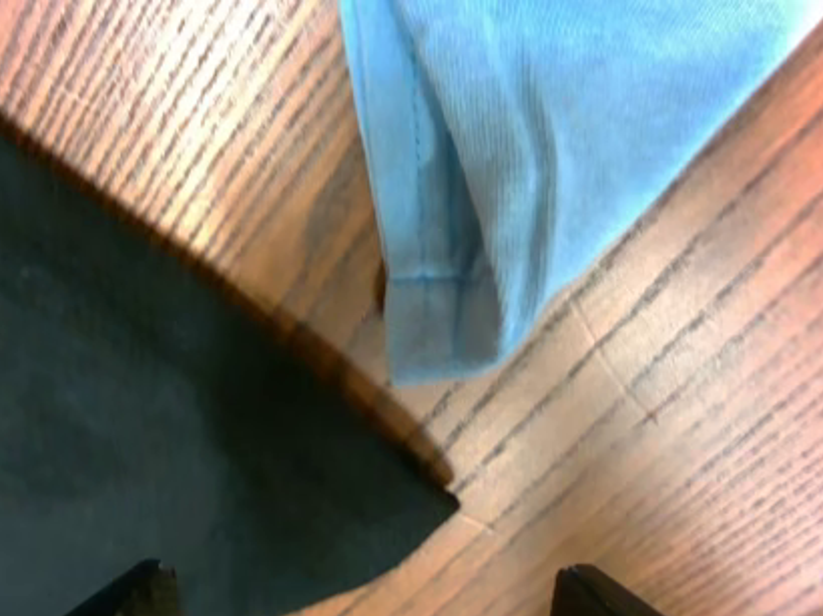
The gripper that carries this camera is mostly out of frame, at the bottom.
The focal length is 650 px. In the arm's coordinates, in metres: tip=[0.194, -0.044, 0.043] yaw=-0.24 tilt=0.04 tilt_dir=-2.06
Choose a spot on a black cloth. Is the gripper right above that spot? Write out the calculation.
Black cloth: at (23, 420)
Going straight down, the gripper lands at: (366, 407)
Error right in the image ≈ -0.079 m
Error up in the image ≈ -0.006 m
Image right, in the arm's axes = (cos(yaw), sin(yaw)) = (cos(-0.24), sin(-0.24)) = (0.971, -0.238)
Image up, in the arm's axes = (-sin(yaw), cos(yaw)) = (0.238, 0.971)
Move = error right × image right + error up × image up = -0.079 × (0.971, -0.238) + (-0.006) × (0.238, 0.971) = (-0.078, 0.013) m
Goal = tip + move = (0.194, -0.044) + (-0.078, 0.013) = (0.116, -0.031) m
Distance to move = √((-0.078)² + 0.013²) = 0.079 m
Lined up (within 0.02 m)? 0.079 ≥ 0.02, so no
